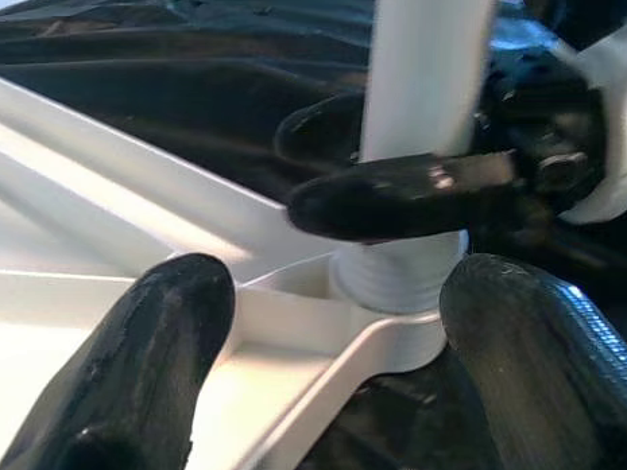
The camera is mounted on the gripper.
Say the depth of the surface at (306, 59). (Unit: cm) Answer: About 40.5cm.
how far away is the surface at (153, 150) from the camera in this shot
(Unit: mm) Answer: About 268mm.
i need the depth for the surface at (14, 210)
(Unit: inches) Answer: About 10.6in.
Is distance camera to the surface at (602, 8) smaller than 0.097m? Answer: No.
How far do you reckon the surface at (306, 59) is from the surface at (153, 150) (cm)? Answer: About 18.0cm.
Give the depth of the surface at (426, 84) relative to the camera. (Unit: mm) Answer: About 164mm.
